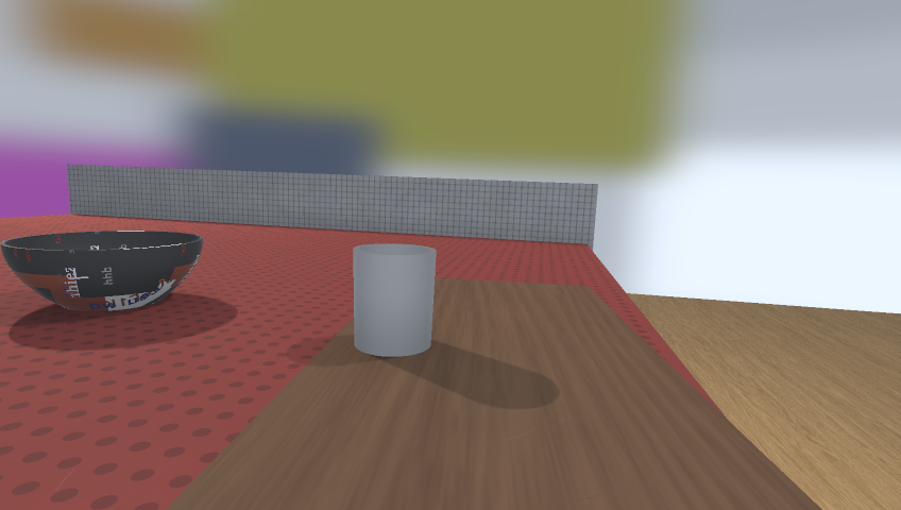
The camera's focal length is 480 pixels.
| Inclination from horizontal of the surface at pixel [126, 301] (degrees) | 42 |
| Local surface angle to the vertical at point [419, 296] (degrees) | 1 |
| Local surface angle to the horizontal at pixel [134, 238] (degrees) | 81 |
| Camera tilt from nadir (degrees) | 82 |
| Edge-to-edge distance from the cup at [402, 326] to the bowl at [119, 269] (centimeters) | 15.2 |
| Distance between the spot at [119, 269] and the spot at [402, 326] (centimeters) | 20.5 |
